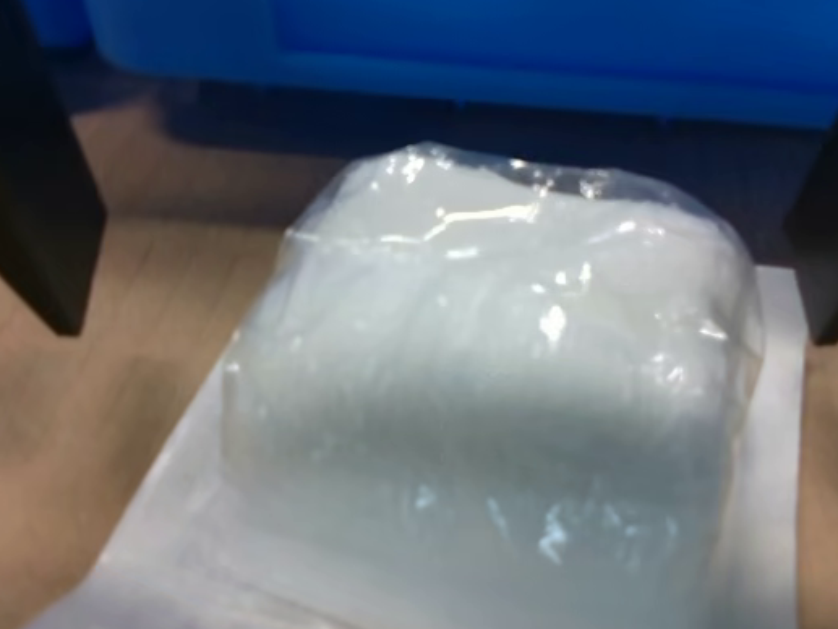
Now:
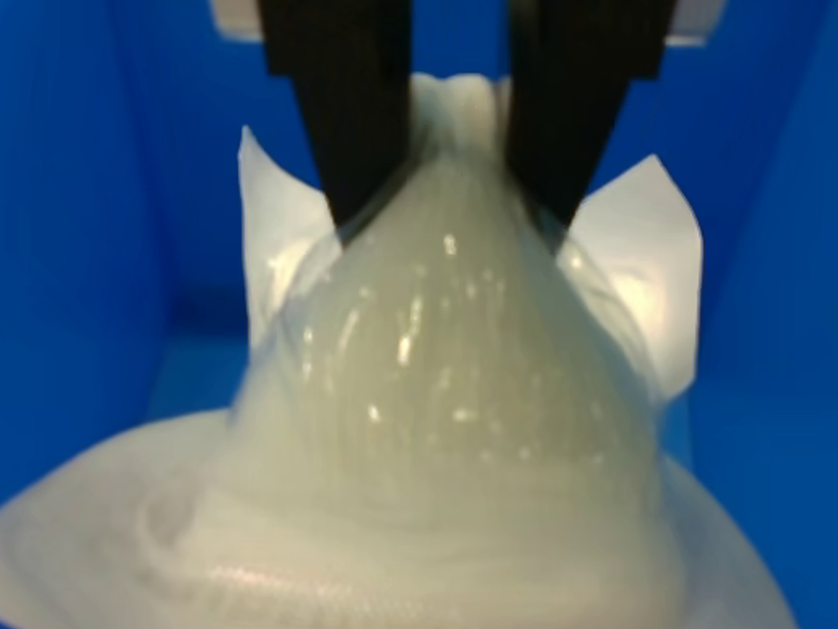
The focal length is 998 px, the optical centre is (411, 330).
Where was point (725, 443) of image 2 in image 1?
out of view
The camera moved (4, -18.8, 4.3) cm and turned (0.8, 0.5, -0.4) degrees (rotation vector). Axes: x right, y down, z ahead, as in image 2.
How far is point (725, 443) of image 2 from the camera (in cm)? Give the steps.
Match in image 1: out of view, so can't triangulate
Depth by eye ≈ 22.6 cm
